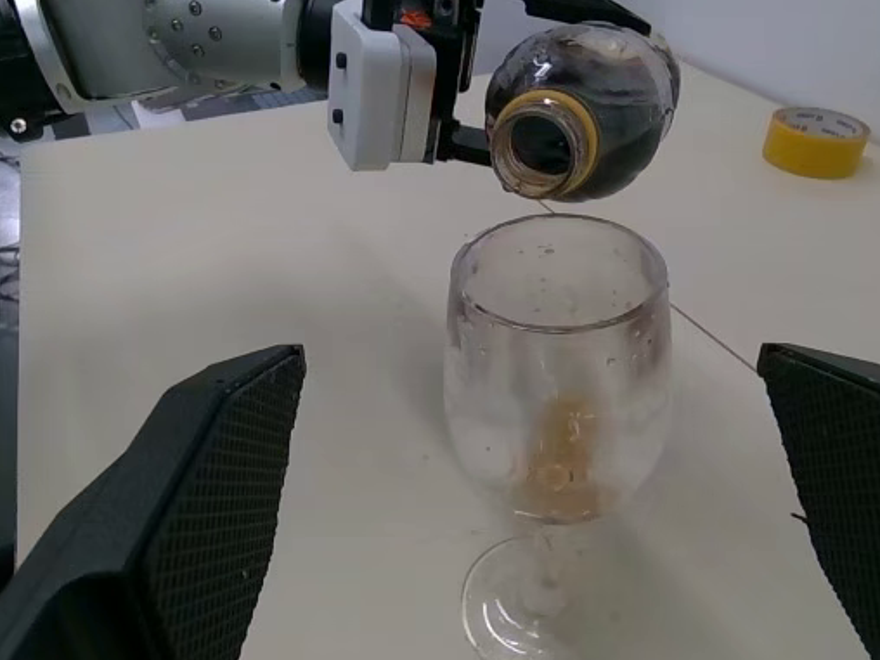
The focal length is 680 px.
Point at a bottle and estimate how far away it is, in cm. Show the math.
Position in the image: (584, 94)
Endpoints: (582, 25), (582, 200)
Apparent size = 200 − 25 = 175 px
Actual size ≈ 5.8 cm
Depth = focal length × actual size ÷ apparent size = 680 × 5.8 ÷ 175 = 22.5 cm
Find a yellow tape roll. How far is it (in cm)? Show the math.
Position in the image: (811, 141)
Endpoints: (767, 130), (861, 154)
Apparent size = √((861 − 767)² + (154 − 130)²) = 97 px
Actual size ≈ 7.7 cm
Depth = focal length × actual size ÷ apparent size = 680 × 7.7 ÷ 97 = 54.0 cm
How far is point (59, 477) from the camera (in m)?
0.32
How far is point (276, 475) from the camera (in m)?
0.09
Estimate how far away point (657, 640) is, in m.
0.26
